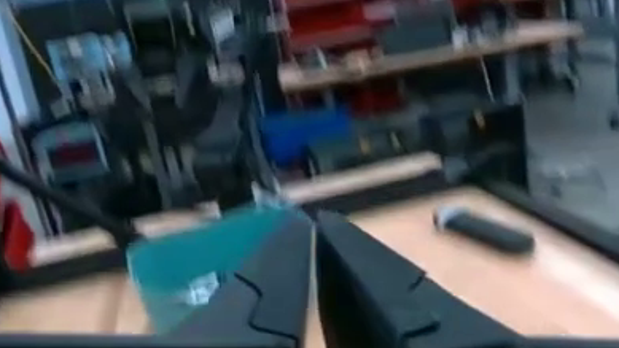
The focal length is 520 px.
The surface at x=368, y=121 from the surface at x=288, y=118, distance? Tell me briefly.
Answer: Measured point to point, the surface at x=368, y=121 and the surface at x=288, y=118 are 0.50 m apart.
Distance, the surface at x=414, y=75 to the surface at x=315, y=113? Tell me briefly.
Answer: The 3D distance between the surface at x=414, y=75 and the surface at x=315, y=113 comes to 0.71 m.
What is the distance between the camera and the surface at x=288, y=118? Tell me briefly.
Answer: Measured from the camera, the surface at x=288, y=118 is 3.29 m away.
In this picture, how far from the camera is the surface at x=414, y=75? Tell me briefly.
Answer: The z-distance from the camera to the surface at x=414, y=75 is 3.42 m.
how far away is the surface at x=368, y=121 from the camera in this shot
Tell me briefly.
Answer: The surface at x=368, y=121 sits 3.30 m from the camera.
